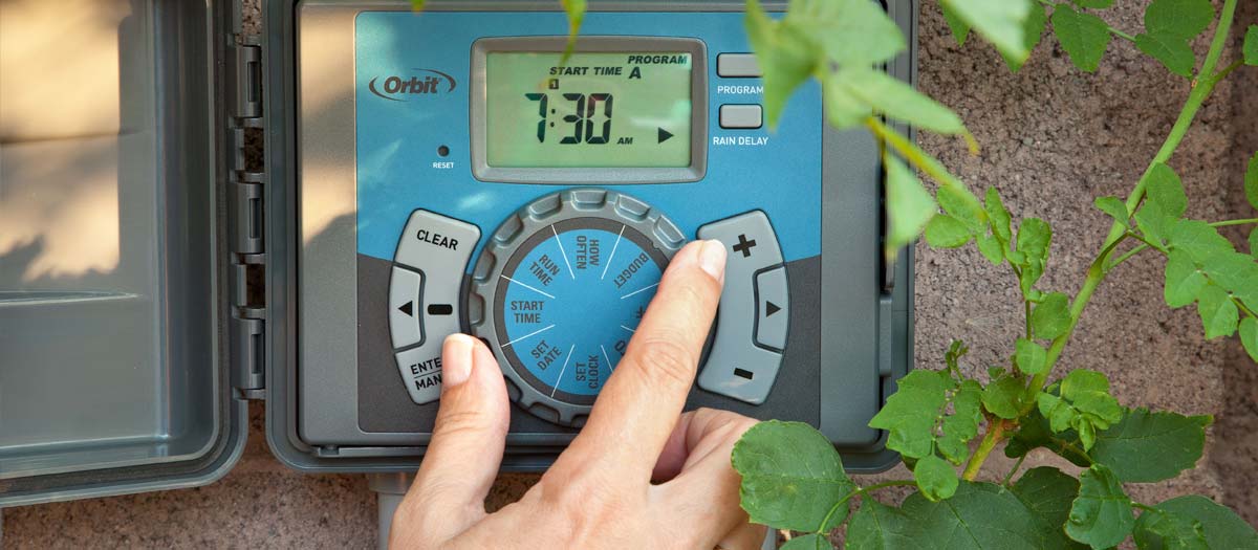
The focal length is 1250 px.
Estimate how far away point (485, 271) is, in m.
0.386
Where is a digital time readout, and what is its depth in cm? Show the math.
Location: (587, 109)
Edge pixels: (486, 109), (691, 107)
Size in the image = sqrt((691 - 486)^2 + (109 - 107)^2) = 205 px
Actual size: about 6.3 cm
Distance = focal length * actual size / size in the image = 1250 * 6.3 / 205 = 38.4 cm
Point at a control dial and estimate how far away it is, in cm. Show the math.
Location: (567, 294)
Edge pixels: (517, 402), (617, 194)
Size in the image = sqrt((617 - 517)^2 + (402 - 194)^2) = 231 px
Actual size: about 7.1 cm
Distance = focal length * actual size / size in the image = 1250 * 7.1 / 231 = 38.4 cm
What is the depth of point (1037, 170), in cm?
42.8
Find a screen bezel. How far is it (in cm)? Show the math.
Location: (589, 172)
Edge pixels: (471, 112), (707, 112)
Size in the image = 707 - 471 = 236 px
Actual size: about 7.3 cm
Distance = focal length * actual size / size in the image = 1250 * 7.3 / 236 = 38.7 cm
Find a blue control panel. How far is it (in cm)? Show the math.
Location: (578, 229)
Edge pixels: (359, 177), (819, 241)
Size in the image = sqrt((819 - 359)^2 + (241 - 177)^2) = 464 px
Actual size: about 14.3 cm
Distance = focal length * actual size / size in the image = 1250 * 14.3 / 464 = 38.5 cm
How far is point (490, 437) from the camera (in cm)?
36.4
